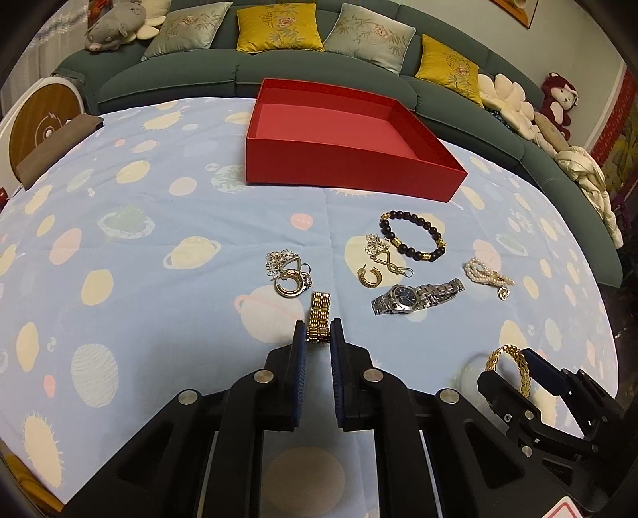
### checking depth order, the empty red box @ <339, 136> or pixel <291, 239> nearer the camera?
pixel <291, 239>

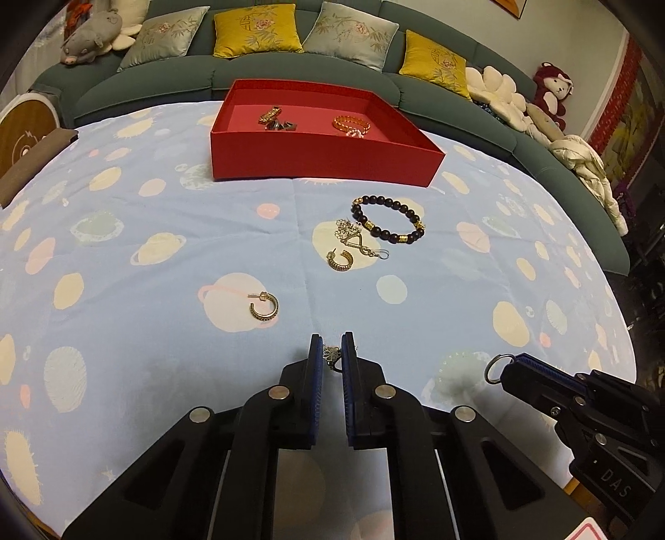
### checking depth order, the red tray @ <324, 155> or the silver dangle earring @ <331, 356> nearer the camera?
silver dangle earring

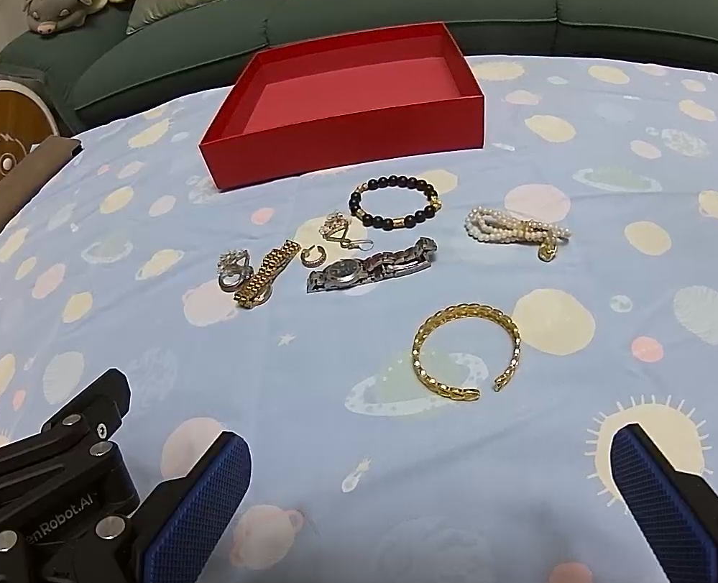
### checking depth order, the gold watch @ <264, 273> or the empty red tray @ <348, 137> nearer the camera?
gold watch

